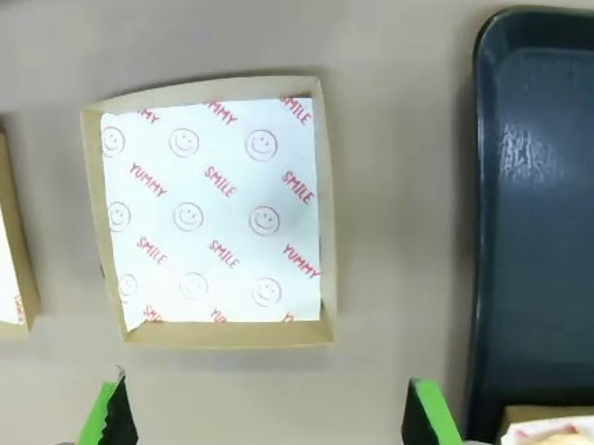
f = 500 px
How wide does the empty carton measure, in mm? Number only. 139
